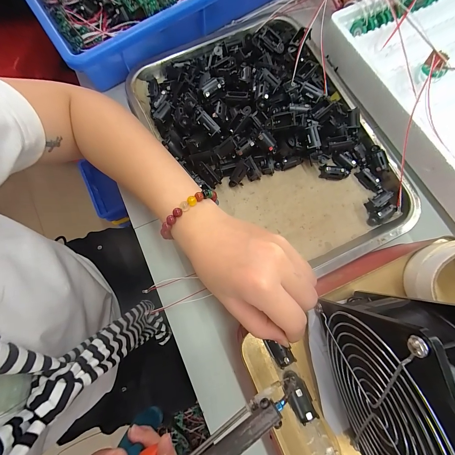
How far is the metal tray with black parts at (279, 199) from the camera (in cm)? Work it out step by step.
Edges: (183, 49), (402, 284)
Actual size ≈ 39.7 cm
Size in pixels = √((402 − 183)² + (284 − 49)²) = 321 px
Focal length ≈ 230 px
Distance from the camera = focal length × actual size ÷ size in pixels = 230 × 39.7 ÷ 321 = 28.4 cm
